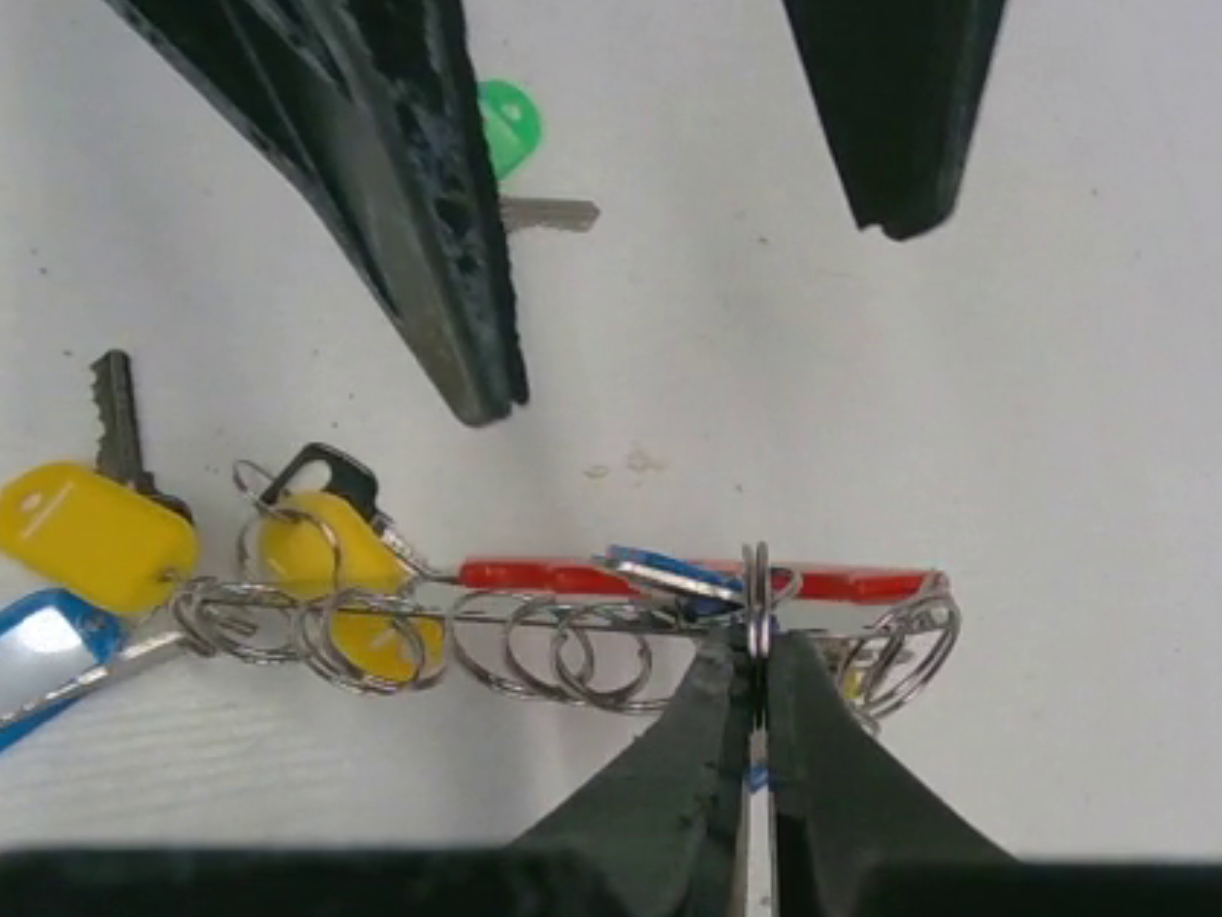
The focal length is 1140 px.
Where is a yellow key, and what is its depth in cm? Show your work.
Pixel: (91, 534)
Edge pixels: (67, 586), (121, 483)
Size in the image = sqrt((121 - 67)**2 + (586 - 483)**2) = 116 px
Real size ~ 2.1 cm
Distance = focal length * real size / size in the image = 1140 * 2.1 / 116 = 20.6 cm
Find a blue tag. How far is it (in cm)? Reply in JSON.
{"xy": [53, 636], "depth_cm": 22.3}
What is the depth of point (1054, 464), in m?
0.363
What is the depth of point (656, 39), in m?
0.333
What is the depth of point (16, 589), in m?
0.223
